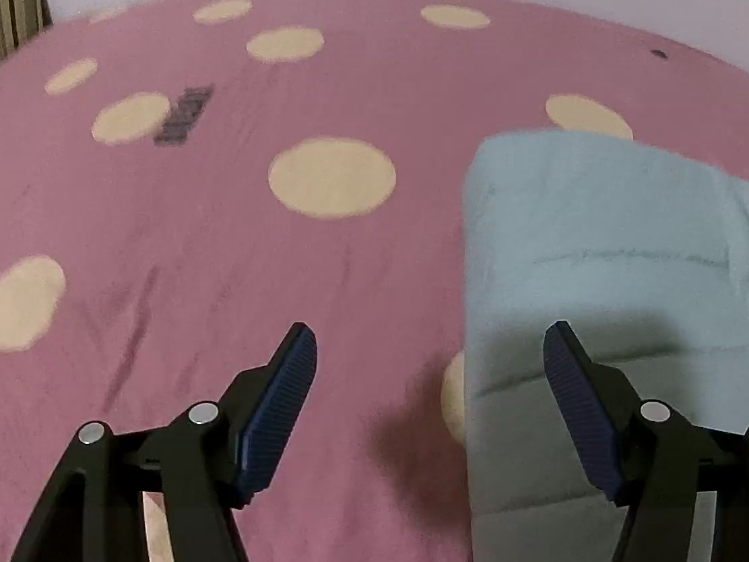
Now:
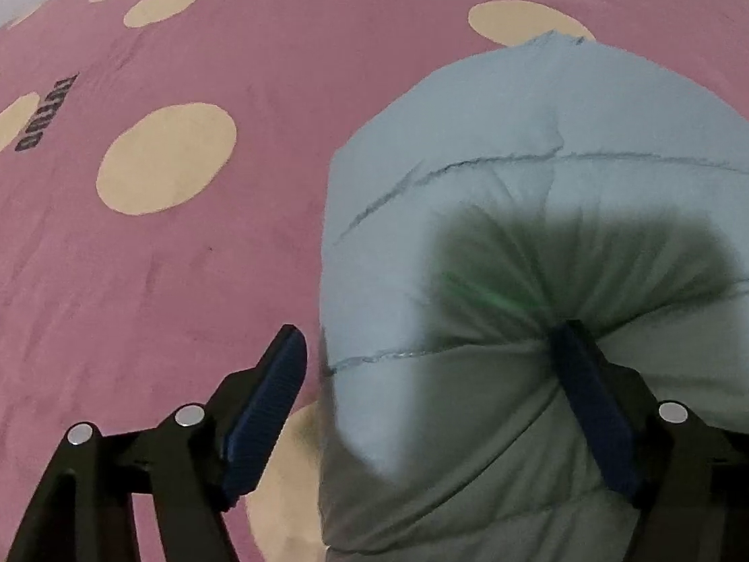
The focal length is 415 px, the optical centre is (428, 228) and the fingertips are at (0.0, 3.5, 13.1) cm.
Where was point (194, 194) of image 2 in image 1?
[369, 210]
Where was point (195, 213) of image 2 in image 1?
[370, 226]
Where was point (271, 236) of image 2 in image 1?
[433, 255]
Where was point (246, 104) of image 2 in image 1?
[397, 149]
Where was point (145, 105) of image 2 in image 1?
[299, 132]
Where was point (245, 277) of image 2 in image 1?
[411, 287]
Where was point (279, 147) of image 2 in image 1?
[429, 186]
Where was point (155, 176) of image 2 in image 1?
[327, 191]
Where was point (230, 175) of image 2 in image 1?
[396, 201]
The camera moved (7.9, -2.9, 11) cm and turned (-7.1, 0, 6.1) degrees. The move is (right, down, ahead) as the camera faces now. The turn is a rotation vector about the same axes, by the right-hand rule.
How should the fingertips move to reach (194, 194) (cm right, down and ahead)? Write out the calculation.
Same point in image 1: (369, 210)
Lens distortion: too large to triangulate
Depth by eye ≈ 19.9 cm
Right of the camera ≈ -12.7 cm
Down from the camera ≈ -1.8 cm
From the fingertips = (right, down, depth) - fingertips = (-12.7, -1.8, 19.9) - (0.0, 3.5, 13.1) = (-12.7, -5.3, 6.8) cm
Between the fingers? no
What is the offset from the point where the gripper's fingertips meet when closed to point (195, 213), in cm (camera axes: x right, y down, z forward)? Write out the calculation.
Same point in image 1: (370, 226)
Lens distortion: too large to triangulate
Depth by eye ≈ 19.2 cm
Right of the camera ≈ -12.2 cm
Down from the camera ≈ -0.8 cm
From the fingertips = (right, down, depth) - fingertips = (-12.2, -0.8, 19.2) - (0.0, 3.5, 13.1) = (-12.2, -4.3, 6.1) cm
Between the fingers? no
